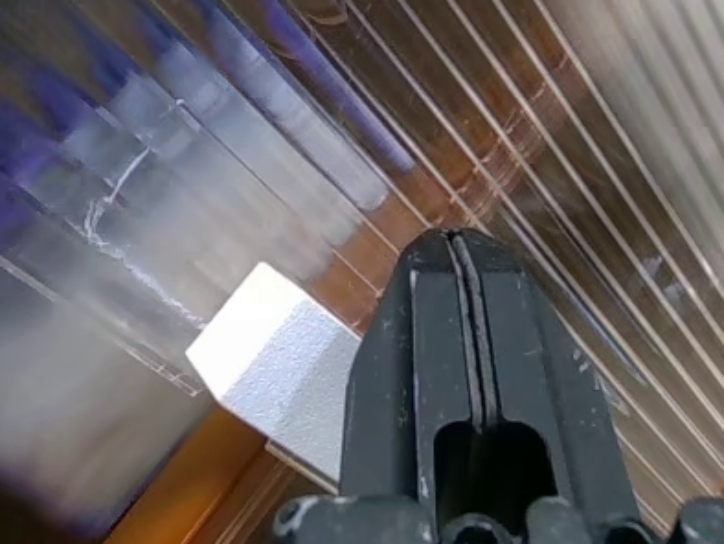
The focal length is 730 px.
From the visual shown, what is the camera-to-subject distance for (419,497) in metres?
0.07

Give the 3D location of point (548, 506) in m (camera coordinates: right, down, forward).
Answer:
(0.016, 0.020, 0.062)

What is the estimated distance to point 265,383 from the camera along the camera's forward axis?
103 millimetres

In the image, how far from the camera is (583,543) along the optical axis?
6.0cm

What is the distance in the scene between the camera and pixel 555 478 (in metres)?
0.07

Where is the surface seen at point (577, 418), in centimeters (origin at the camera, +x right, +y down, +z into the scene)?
(2.1, 1.4, 7.1)

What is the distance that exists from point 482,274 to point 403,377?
0.02 m

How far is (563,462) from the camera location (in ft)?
0.22

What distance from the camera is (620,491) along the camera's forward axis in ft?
0.22

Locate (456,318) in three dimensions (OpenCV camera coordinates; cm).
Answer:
(1.1, 0.5, 8.1)

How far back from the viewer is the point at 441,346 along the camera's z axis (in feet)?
0.26

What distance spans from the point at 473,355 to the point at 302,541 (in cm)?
2.7

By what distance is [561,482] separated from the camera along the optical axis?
0.216ft

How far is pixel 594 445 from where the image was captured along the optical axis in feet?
0.23
